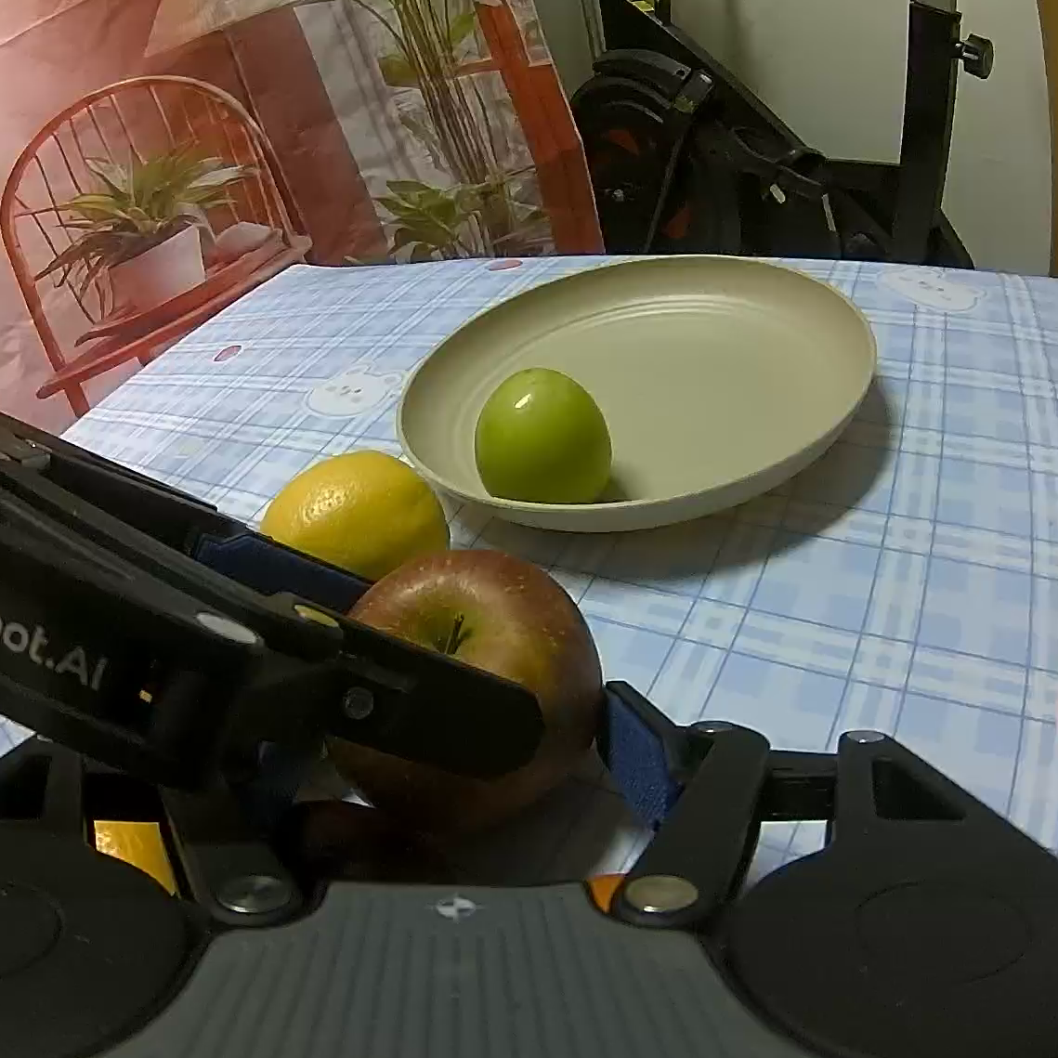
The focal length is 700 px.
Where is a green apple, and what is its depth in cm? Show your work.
Position in the image: (541, 432)
Edges: (475, 435), (608, 435)
Apparent span = 608 - 475 = 133 px
Actual span: about 4.4 cm
Depth = focal length * actual span / apparent span = 700 * 4.4 / 133 = 23.2 cm
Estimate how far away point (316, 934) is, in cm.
5.1
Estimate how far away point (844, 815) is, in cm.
6.5
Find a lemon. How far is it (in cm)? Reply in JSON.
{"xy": [359, 512], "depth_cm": 20.0}
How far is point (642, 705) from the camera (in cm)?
11.6
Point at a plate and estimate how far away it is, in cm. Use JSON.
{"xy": [726, 373], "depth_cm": 26.2}
